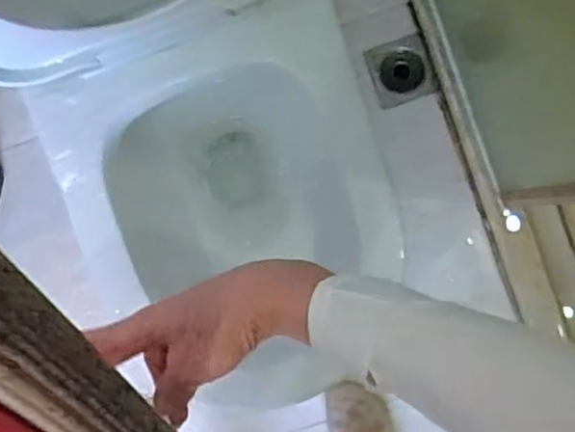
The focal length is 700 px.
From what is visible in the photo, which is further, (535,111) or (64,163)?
(535,111)

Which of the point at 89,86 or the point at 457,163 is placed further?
the point at 457,163

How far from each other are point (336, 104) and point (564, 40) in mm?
483

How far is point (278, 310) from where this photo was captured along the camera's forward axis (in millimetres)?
379

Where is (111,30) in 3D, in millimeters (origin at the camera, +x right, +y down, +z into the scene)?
(-173, -182, 695)

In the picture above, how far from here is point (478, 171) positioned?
1034mm

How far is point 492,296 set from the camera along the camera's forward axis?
101.2cm

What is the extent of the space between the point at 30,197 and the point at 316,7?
0.653 m

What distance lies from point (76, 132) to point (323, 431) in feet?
2.008

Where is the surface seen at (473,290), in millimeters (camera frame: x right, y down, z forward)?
(267, 107, 1008)

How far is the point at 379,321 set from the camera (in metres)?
0.337

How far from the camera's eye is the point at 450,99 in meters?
1.042

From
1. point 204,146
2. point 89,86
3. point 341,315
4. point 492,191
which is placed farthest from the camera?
point 492,191

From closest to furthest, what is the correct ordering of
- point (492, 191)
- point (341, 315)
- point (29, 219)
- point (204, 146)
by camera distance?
point (341, 315)
point (204, 146)
point (492, 191)
point (29, 219)

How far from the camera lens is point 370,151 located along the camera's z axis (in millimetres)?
743

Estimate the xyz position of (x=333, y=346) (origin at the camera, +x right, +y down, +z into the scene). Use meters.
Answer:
(0.023, 0.065, 0.350)

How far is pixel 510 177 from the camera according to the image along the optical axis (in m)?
1.130

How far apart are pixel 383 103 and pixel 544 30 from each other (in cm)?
26.0

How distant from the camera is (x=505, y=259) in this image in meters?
1.044

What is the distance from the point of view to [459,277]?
1021 millimetres

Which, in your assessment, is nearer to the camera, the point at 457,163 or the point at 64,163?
the point at 64,163

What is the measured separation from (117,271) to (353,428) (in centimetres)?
48.9

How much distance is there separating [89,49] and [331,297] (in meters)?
0.460
